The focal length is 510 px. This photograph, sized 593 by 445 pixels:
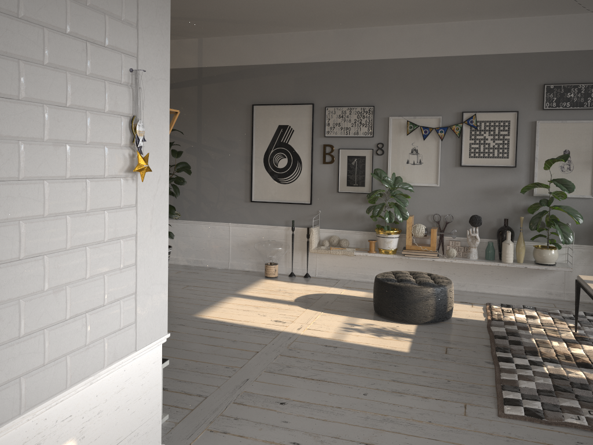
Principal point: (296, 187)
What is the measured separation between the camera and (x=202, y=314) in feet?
15.3

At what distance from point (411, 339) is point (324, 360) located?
869 mm

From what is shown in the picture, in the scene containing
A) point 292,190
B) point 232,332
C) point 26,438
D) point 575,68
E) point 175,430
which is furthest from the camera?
point 292,190

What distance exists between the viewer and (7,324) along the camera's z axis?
1508 millimetres

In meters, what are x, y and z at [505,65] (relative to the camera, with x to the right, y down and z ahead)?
(2.27, -1.32, 5.56)

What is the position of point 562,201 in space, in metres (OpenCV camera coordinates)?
(2.82, 0.15, 5.43)

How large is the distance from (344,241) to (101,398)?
14.1 ft

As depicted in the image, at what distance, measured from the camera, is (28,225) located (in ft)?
5.15

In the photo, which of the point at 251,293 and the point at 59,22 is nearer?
the point at 59,22

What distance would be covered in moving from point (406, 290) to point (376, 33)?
10.1 ft

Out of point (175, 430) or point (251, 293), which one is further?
point (251, 293)

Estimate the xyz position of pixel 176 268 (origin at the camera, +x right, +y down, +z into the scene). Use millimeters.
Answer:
(-1545, 1047, 6621)

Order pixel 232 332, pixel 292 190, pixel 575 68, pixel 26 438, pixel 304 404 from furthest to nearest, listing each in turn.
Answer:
pixel 292 190, pixel 575 68, pixel 232 332, pixel 304 404, pixel 26 438

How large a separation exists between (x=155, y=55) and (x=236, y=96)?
445 cm

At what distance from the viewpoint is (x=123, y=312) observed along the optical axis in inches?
79.8

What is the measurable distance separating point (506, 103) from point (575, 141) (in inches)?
31.4

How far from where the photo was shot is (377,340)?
4059 millimetres

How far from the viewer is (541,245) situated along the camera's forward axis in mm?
5443

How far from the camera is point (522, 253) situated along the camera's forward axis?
535cm

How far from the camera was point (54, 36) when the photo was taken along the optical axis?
5.38 ft

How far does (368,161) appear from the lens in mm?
6050

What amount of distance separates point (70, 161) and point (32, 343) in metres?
0.59

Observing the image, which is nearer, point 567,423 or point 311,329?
point 567,423
